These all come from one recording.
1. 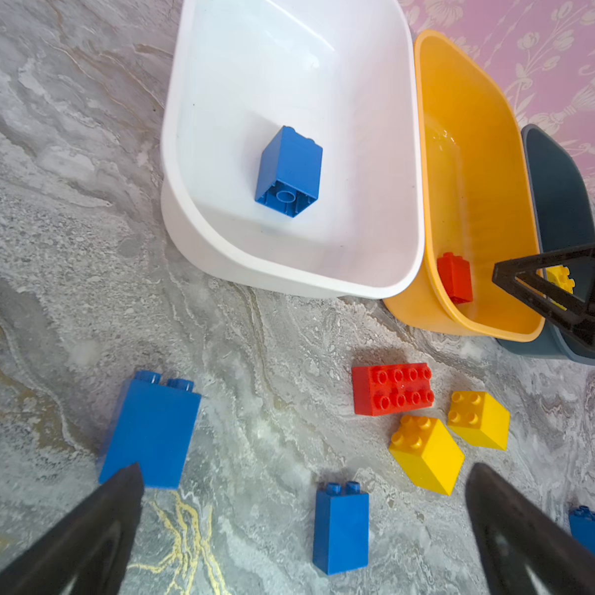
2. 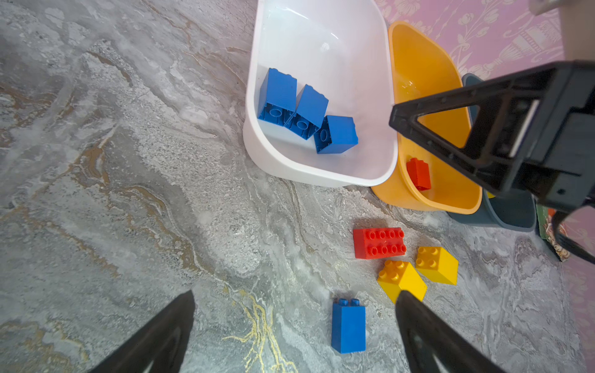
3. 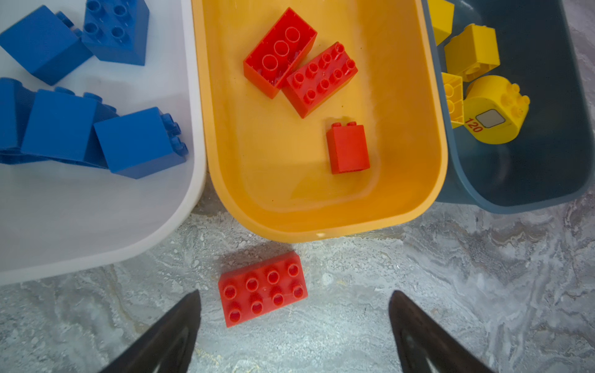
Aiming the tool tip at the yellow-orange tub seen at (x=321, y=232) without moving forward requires 1.7 centimeters right and 0.7 centimeters up.
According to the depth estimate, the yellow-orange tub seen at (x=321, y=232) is 12.5 centimeters from the camera.
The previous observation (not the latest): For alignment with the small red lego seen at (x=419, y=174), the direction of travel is right.
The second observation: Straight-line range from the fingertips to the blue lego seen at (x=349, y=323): 15.3 centimeters.
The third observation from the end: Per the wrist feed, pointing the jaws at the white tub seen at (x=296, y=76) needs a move up.
